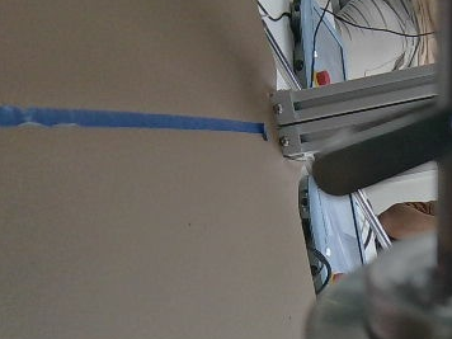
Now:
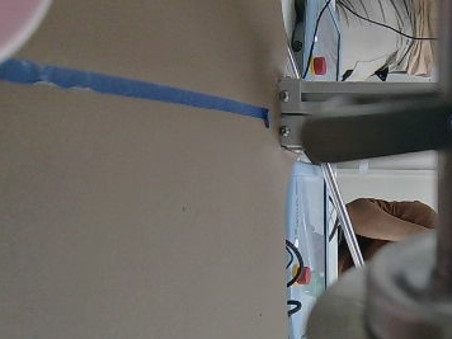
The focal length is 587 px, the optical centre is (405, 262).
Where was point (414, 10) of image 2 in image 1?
[414, 10]
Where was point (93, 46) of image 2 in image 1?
[71, 86]
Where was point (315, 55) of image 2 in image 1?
[317, 70]
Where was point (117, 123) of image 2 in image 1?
[107, 153]
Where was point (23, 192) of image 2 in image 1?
[23, 222]
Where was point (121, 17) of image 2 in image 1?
[95, 56]
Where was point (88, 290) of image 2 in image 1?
[102, 306]
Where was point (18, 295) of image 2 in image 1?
[33, 314]
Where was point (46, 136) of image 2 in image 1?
[38, 171]
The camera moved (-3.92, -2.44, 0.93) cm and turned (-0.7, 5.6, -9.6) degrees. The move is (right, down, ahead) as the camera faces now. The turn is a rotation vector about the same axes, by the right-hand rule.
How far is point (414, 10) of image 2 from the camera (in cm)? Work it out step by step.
Match in image 1: (414, 10)
Lens distortion: small
Without the rotation = (414, 10) rotated by (0.7, -5.6, 9.6) degrees = (399, 2)
Disparity in x = 399 − 414 = -15 px
Pixels from centre = 399 − 405 = -6 px
Depth = (focal length × move right − pixels from centre × move ahead) / disparity = (587 × (-3.92) − (-6) × 0.93) / (-15) = (-2301.04 − (-5.58)) / (-15) = -2295.46 / (-15) = 153.0 cm
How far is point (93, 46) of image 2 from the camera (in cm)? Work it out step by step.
Match in image 1: (71, 86)
Lens distortion: small
Without the rotation = (71, 86) rotated by (0.7, -5.6, 9.6) degrees = (27, 5)
Disparity in x = 27 − 93 = -66 px
Pixels from centre = 27 − 405 = -378 px
Depth = (focal length × move right − pixels from centre × move ahead) / disparity = (587 × (-3.92) − (-378) × 0.93) / (-66) = (-2301.04 − (-351.54)) / (-66) = -1949.5 / (-66) = 29.5 cm
